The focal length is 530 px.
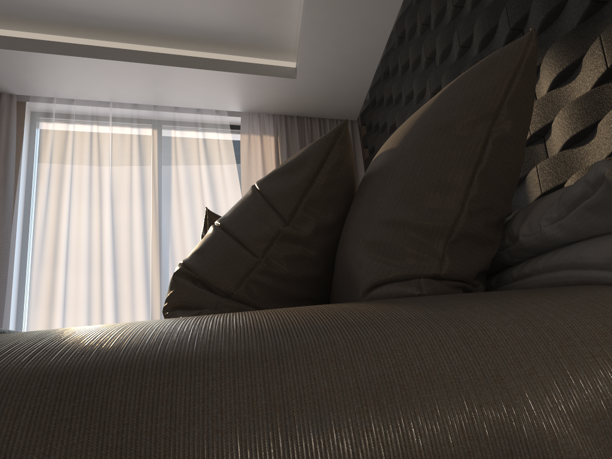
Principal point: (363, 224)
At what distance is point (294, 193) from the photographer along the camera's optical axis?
1.07 metres

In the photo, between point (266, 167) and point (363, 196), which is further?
point (266, 167)

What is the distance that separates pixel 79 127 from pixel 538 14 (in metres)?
3.22

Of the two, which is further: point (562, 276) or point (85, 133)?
point (85, 133)

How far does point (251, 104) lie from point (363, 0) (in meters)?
1.37

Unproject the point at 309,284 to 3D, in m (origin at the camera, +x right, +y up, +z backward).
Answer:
(-0.11, -0.13, -1.11)

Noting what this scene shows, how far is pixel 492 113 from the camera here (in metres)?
0.94

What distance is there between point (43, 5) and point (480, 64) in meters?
3.04

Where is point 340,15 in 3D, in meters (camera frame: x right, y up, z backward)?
(-0.13, 1.22, -3.06)

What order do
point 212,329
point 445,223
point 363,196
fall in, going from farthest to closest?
1. point 363,196
2. point 445,223
3. point 212,329

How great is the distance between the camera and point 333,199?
1087 mm

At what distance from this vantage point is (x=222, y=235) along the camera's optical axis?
1.10 m

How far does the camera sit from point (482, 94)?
0.95 m

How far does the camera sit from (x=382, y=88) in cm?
361

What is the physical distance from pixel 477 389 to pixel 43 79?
384 centimetres

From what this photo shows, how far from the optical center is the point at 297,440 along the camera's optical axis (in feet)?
1.25

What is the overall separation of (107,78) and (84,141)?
496 mm

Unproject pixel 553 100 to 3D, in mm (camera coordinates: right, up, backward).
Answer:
(583, 381, -1613)

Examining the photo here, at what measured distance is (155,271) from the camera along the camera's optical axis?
3536mm

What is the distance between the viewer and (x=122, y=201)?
3578 millimetres

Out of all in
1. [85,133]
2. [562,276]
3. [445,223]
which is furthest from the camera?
[85,133]

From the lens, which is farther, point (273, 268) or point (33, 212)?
point (33, 212)

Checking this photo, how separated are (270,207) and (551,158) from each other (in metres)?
0.95
